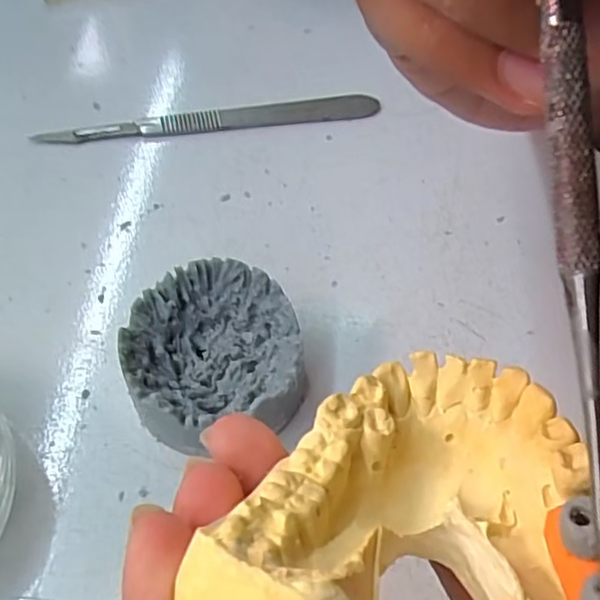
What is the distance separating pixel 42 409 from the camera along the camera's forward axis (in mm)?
191

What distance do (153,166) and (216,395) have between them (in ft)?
0.350

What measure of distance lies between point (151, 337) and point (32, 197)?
3.55 inches

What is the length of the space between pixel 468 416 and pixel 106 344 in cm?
13.2

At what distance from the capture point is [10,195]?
0.237m

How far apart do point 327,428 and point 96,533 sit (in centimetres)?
10.3

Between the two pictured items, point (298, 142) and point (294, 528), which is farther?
point (298, 142)

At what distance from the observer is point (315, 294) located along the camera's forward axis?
0.219 meters

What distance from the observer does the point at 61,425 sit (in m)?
0.189

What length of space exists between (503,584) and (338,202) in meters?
0.173

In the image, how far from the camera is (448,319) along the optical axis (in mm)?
216

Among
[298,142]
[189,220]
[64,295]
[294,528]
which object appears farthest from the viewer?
[298,142]

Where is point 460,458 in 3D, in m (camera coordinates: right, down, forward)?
(0.028, 0.028, 0.110)

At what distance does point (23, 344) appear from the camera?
203 mm

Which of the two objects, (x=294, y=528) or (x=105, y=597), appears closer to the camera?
(x=294, y=528)

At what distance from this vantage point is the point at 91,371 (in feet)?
0.652

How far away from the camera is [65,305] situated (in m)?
0.212

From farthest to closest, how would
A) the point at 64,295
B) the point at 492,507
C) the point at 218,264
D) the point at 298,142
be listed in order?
the point at 298,142, the point at 64,295, the point at 218,264, the point at 492,507

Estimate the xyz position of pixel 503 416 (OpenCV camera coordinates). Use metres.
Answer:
(0.035, 0.020, 0.108)

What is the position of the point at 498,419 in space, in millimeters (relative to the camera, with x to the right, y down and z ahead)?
(34, 21, 109)

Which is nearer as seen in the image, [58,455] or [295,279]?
[58,455]

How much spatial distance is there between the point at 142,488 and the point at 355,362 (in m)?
0.075

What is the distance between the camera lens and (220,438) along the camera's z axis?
0.364ft
